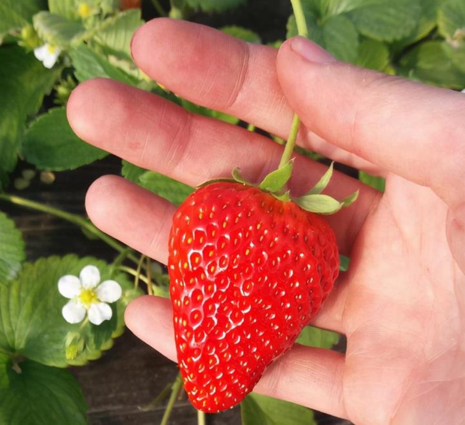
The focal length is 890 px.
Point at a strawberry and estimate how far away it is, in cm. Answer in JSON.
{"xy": [244, 282], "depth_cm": 23.7}
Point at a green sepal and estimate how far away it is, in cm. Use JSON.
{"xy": [324, 203], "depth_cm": 23.9}
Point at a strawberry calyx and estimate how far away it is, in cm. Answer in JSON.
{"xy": [284, 194], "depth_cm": 23.8}
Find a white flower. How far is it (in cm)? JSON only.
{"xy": [88, 296], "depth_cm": 29.3}
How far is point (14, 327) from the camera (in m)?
0.304
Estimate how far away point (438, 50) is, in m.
0.328
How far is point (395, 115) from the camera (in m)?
0.237
